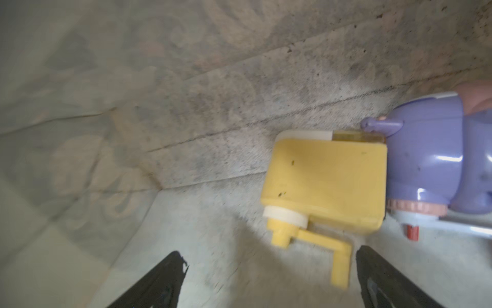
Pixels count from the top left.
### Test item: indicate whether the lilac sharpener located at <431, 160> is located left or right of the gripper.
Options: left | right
right

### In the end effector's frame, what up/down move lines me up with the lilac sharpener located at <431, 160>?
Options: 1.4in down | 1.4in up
1.4in up

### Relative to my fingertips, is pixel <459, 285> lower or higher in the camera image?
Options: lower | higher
lower

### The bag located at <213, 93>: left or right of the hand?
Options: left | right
left

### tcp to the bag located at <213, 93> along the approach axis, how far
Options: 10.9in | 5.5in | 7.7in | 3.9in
5.5in

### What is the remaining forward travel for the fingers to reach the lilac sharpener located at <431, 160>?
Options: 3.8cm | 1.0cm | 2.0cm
3.8cm

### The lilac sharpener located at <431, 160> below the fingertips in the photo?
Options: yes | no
no

